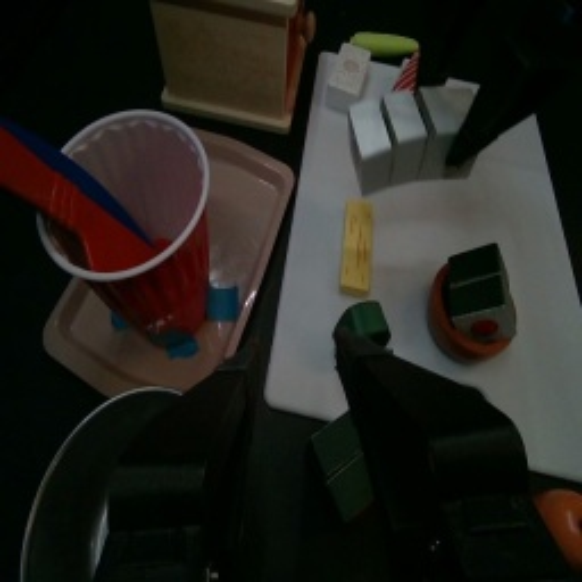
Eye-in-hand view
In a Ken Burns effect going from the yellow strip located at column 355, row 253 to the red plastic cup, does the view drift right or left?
left

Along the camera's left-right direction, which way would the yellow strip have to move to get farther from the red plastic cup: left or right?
right

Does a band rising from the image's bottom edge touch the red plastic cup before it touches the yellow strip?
no

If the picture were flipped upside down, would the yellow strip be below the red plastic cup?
no

